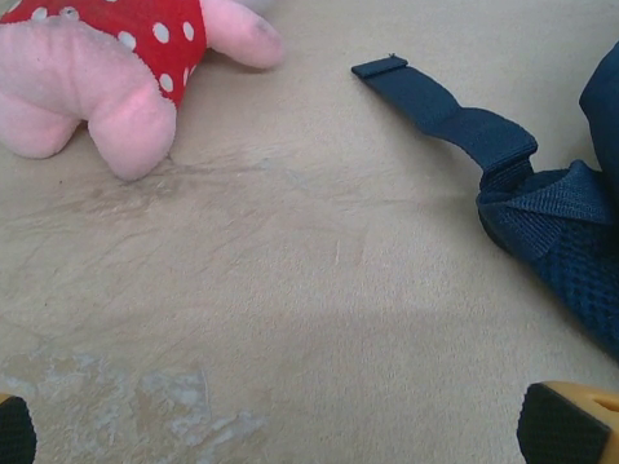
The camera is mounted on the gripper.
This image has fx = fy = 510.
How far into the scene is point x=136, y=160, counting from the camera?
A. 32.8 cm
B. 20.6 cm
B
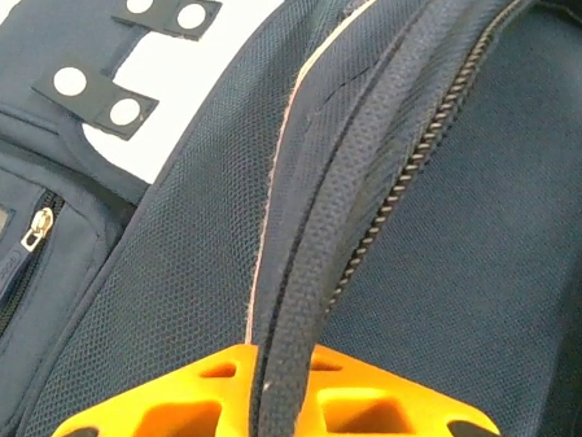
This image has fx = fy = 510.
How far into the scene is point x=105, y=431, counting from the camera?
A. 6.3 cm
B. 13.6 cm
A
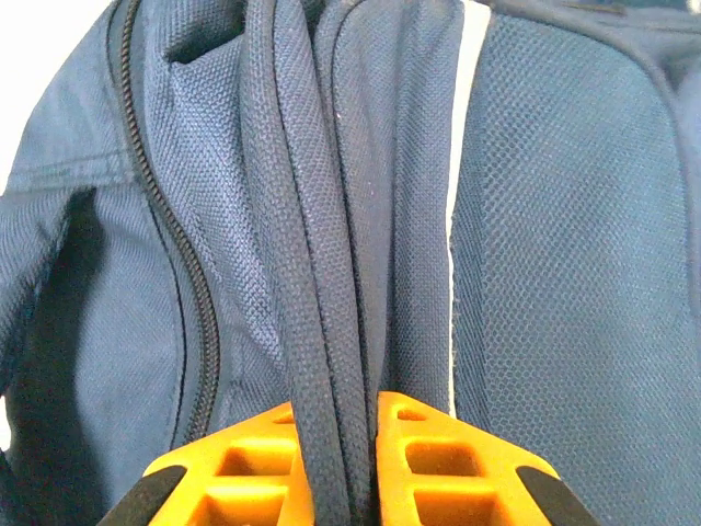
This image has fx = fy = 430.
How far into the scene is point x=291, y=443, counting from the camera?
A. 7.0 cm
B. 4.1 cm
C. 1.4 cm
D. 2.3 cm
A
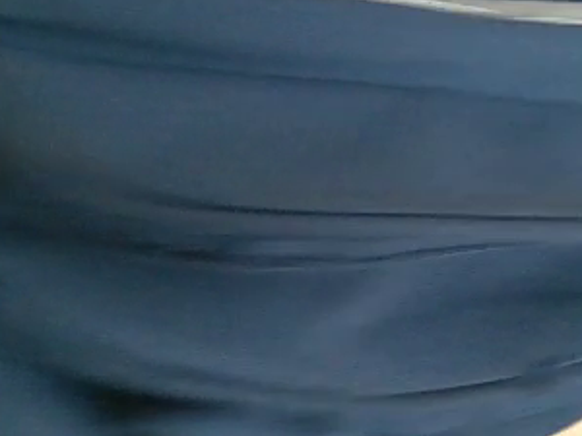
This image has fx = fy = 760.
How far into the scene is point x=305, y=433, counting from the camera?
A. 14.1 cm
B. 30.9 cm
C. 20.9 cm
C
